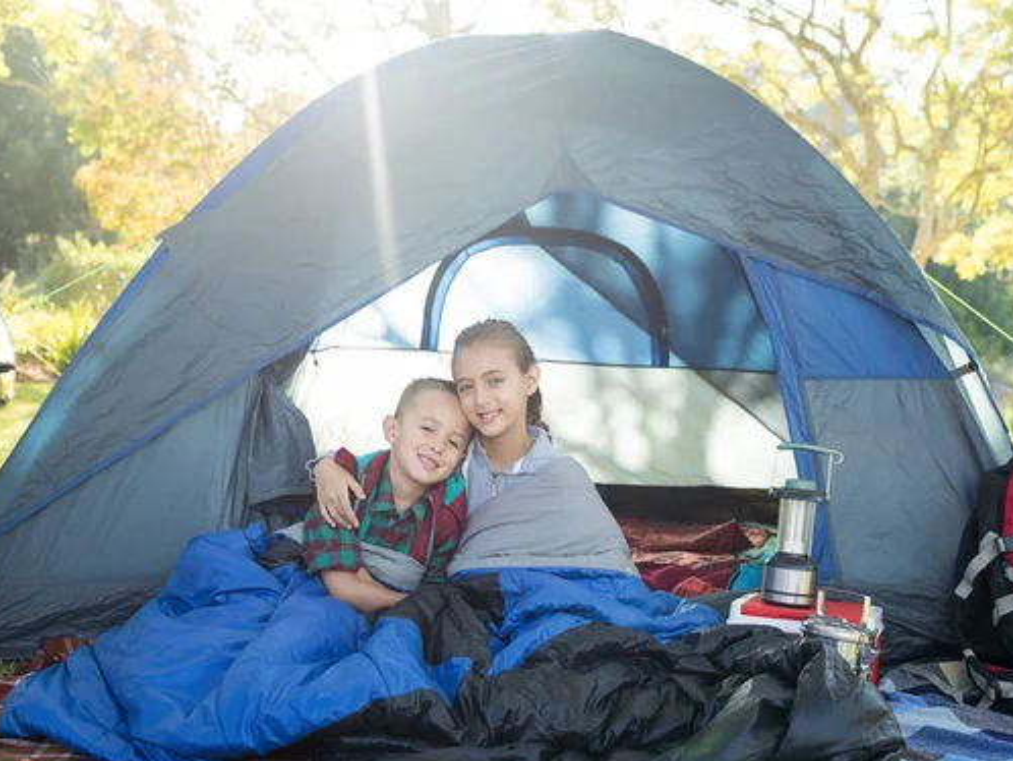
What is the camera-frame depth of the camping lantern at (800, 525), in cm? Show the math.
Edges: (811, 444), (790, 607)
Real size parallel to the image plane ≈ 38.6 cm
Size in the image = √((811 − 790)² + (607 − 444)²) = 164 px
Focal length ≈ 1160 px
Depth = focal length × real size / size in the image = 1160 × 38.6 / 164 = 273.0 cm
